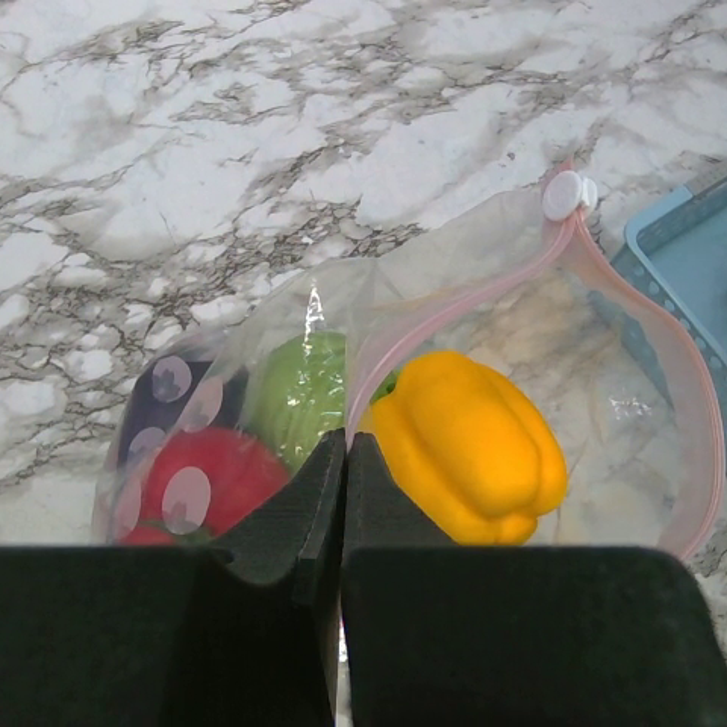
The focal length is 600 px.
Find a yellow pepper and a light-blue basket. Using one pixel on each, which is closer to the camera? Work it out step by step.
Yellow pepper: at (471, 450), depth ≈ 22.7 cm
Light-blue basket: at (694, 250), depth ≈ 47.0 cm
Comparison: 22.7 < 47.0
Closer to the camera: yellow pepper
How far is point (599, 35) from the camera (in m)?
0.54
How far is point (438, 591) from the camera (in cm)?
3.2
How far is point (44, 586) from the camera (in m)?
0.03
